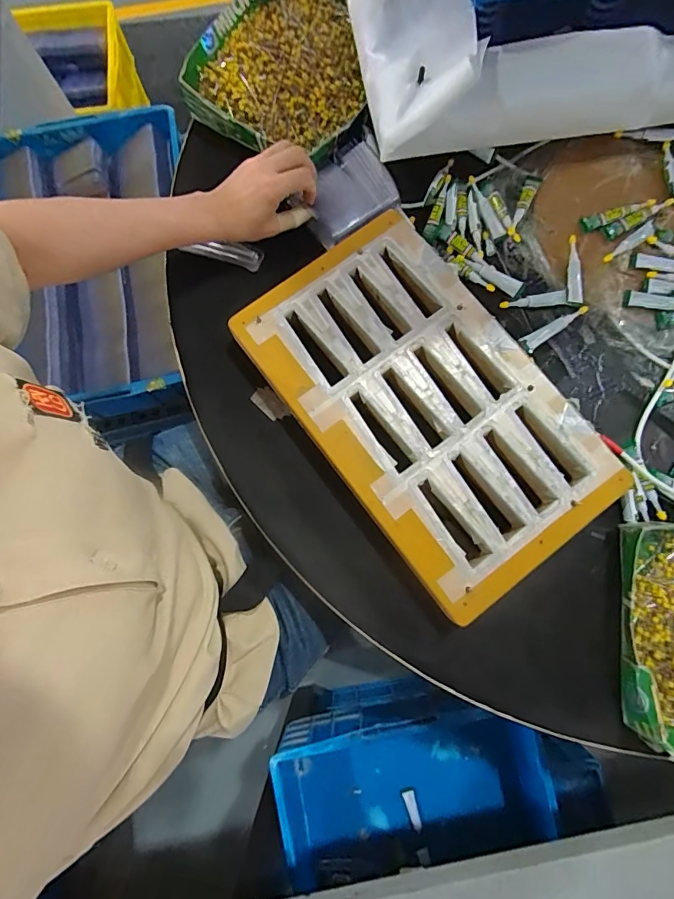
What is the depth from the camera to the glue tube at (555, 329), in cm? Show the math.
Edge pixels: (524, 350), (584, 306)
True span parallel to the image plane ≈ 8.5 cm
Span in the image = √((584 − 524)² + (350 − 306)²) = 74 px
Focal length ≈ 430 px
Distance = focal length × true span / span in the image = 430 × 8.5 / 74 = 49.4 cm
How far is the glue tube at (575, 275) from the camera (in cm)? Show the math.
Edge pixels: (574, 235), (574, 305)
True span parallel to the image plane ≈ 8.1 cm
Span in the image = 305 − 235 = 70 px
Distance = focal length × true span / span in the image = 430 × 8.1 / 70 = 49.8 cm
